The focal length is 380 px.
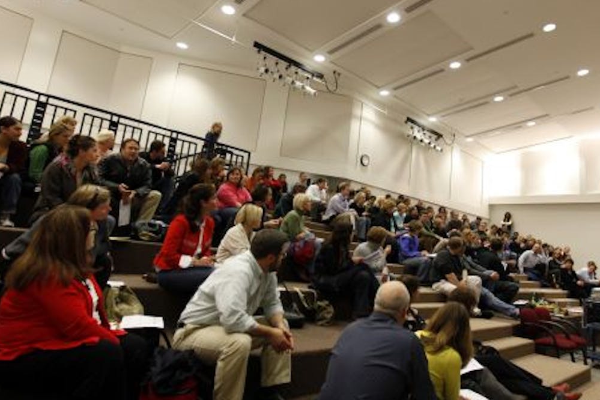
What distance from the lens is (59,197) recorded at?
10.3 ft

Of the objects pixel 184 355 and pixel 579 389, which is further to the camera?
pixel 579 389

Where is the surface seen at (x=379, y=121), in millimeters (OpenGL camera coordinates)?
(2491, 2422, -11553)

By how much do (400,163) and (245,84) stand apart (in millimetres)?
5428

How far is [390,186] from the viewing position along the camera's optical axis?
11724mm

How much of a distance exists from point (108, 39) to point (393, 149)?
8278 millimetres

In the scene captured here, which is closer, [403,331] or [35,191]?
[403,331]

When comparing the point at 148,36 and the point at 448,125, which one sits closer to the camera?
the point at 148,36

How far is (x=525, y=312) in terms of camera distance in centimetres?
494

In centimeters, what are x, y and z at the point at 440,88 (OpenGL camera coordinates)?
(378, 298, -991)

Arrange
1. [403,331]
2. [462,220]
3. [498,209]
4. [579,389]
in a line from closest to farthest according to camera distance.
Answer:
[403,331] → [579,389] → [462,220] → [498,209]

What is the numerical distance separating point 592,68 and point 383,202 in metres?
5.76

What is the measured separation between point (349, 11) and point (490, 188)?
11.4 m

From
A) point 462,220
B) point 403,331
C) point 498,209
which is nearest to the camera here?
point 403,331

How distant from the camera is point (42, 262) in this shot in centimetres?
163

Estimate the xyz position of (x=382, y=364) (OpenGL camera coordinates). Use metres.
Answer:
(0.39, -0.77, -1.77)

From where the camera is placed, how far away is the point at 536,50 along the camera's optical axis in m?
7.70

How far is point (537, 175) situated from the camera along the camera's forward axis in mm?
14409

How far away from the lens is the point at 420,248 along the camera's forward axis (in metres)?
7.40

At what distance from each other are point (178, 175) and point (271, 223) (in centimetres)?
417

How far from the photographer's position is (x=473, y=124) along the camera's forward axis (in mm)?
12212

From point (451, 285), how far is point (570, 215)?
36.6 feet

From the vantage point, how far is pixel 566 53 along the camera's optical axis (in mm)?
7742
